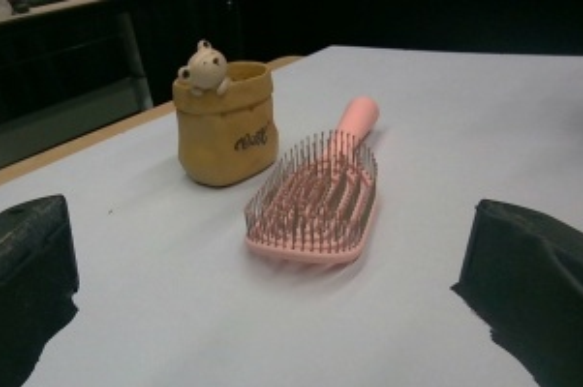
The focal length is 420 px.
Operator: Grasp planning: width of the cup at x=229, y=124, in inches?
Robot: 3.0
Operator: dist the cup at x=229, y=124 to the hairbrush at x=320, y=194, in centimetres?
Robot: 9.2
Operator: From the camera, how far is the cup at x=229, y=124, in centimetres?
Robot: 30.8
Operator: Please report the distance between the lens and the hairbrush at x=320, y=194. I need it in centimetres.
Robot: 26.3
